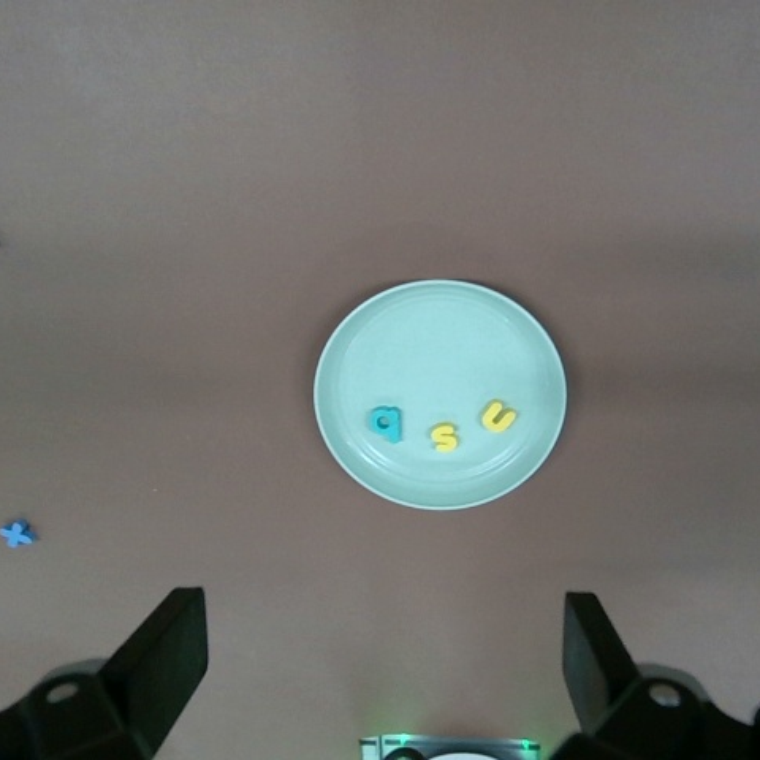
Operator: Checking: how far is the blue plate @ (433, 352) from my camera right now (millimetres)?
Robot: approximately 493 millimetres
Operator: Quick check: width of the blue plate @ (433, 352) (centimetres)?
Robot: approximately 20.1 centimetres
